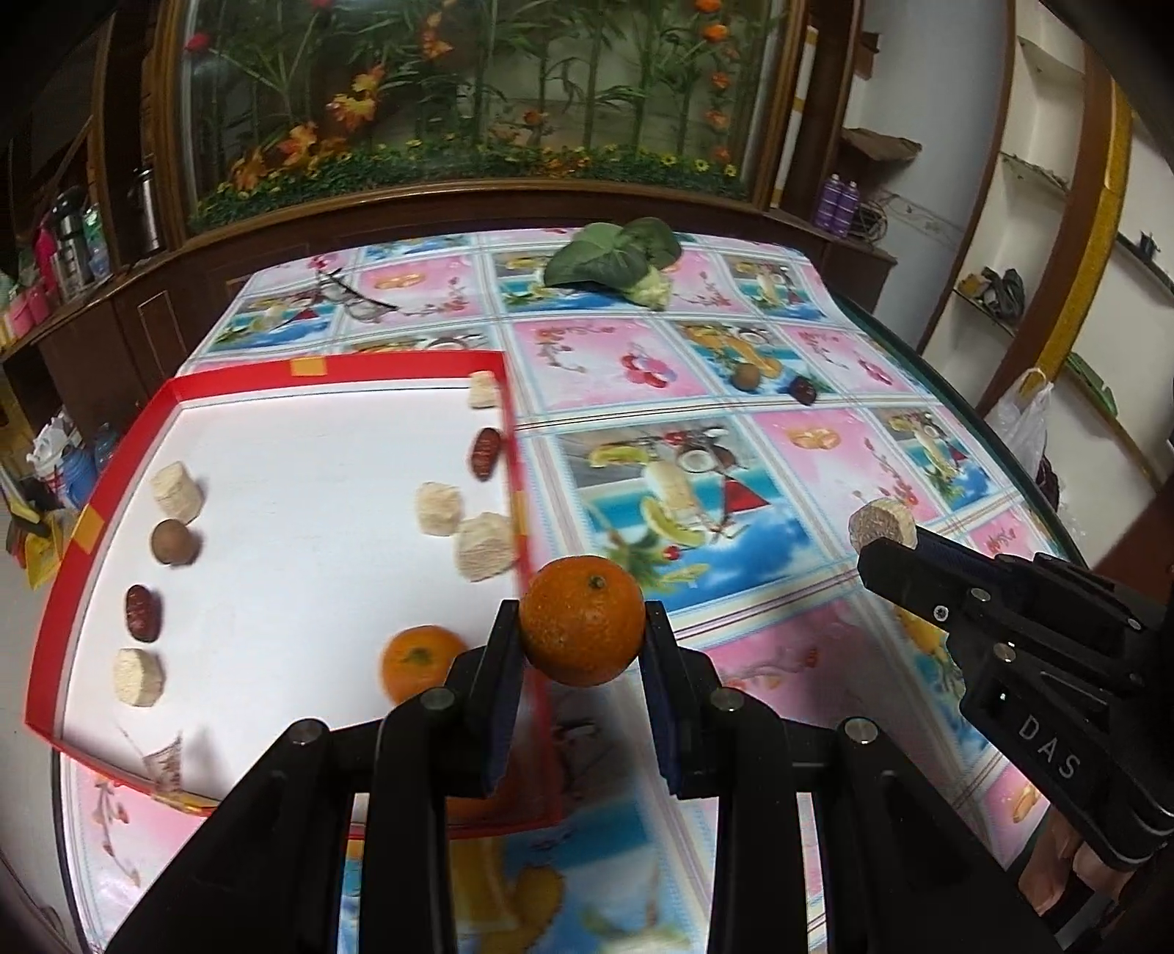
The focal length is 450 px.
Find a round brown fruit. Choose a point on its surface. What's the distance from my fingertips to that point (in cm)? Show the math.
Where the fingertips would meet: at (580, 615), depth ≈ 13.1 cm
Round brown fruit: at (580, 614), depth ≈ 9.9 cm
Forward = object depth − fingertip depth = 9.9 − 13.1 = -3.2 cm
Right of the fingertips ≈ 0.0 cm
Down from the fingertips ≈ -0.9 cm
Straight-line distance = √(forward² + right² + down²) = √((-3.2)² + 0.0² + (-0.9)²) = 3.3 cm
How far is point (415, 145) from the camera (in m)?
0.833
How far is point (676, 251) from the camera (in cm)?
39.8
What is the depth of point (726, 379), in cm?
32.2
